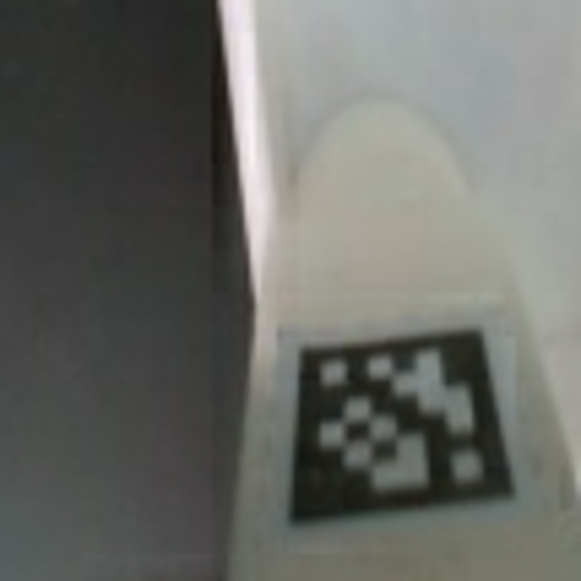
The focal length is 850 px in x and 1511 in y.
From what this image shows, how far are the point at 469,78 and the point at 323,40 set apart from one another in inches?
0.85

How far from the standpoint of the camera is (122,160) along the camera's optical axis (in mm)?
146

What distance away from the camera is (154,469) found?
0.519 ft

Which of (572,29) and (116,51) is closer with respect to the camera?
(572,29)

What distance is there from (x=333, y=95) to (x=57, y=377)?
6.2cm

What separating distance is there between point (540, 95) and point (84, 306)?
8.0 cm

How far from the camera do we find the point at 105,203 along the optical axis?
0.485 ft

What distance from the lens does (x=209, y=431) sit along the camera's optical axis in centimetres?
15.6

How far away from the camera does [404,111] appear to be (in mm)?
122

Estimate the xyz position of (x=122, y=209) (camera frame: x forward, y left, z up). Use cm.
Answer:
(14.8, 2.9, 0.8)

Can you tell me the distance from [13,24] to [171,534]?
5.8 centimetres

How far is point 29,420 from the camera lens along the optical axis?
15.7 centimetres

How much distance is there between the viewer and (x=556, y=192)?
126 mm

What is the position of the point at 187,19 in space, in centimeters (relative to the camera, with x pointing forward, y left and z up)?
(14.0, 1.7, 2.5)

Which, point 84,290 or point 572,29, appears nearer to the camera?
point 572,29

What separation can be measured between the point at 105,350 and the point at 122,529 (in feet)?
0.066

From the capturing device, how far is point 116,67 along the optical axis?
0.142 m

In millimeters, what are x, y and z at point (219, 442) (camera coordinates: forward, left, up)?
(156, 13, -15)

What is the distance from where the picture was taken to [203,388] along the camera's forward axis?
15.4 centimetres

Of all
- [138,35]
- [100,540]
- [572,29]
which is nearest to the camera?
[572,29]

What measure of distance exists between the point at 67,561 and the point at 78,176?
42 millimetres

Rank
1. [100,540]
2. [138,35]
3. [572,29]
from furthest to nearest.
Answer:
1. [100,540]
2. [138,35]
3. [572,29]
